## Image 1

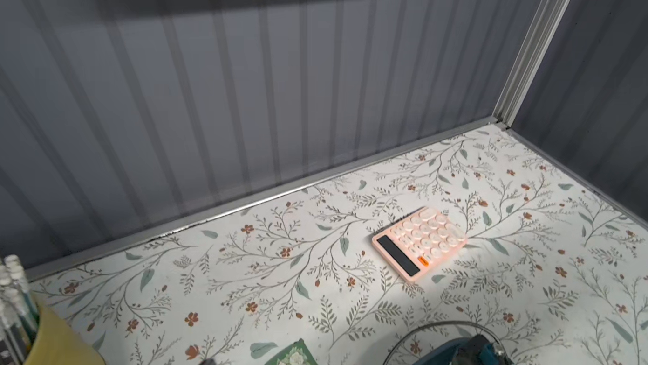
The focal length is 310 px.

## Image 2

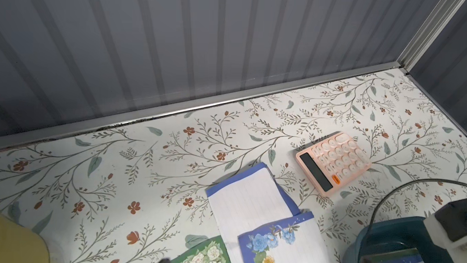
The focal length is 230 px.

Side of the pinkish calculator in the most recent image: right.
